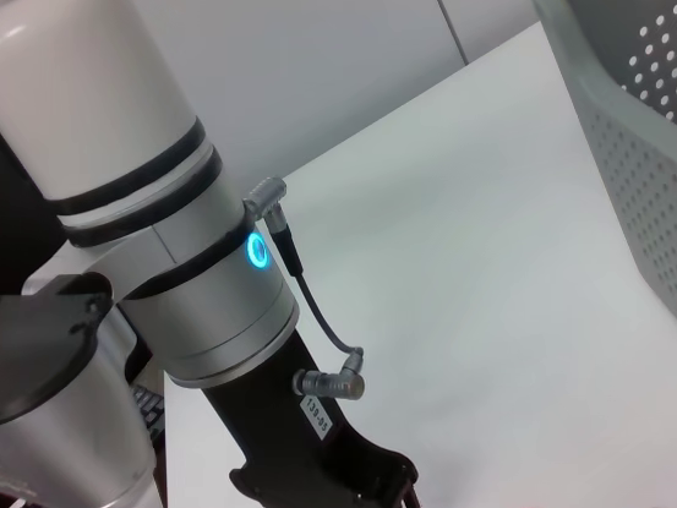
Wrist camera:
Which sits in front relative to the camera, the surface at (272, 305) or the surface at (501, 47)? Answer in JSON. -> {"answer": "surface at (272, 305)"}
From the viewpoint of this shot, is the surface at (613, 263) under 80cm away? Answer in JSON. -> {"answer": true}
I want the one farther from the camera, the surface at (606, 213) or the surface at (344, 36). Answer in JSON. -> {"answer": "surface at (344, 36)"}
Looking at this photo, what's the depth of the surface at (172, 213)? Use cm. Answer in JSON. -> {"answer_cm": 24.2}
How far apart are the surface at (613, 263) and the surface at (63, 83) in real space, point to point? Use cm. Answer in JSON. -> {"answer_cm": 32.1}
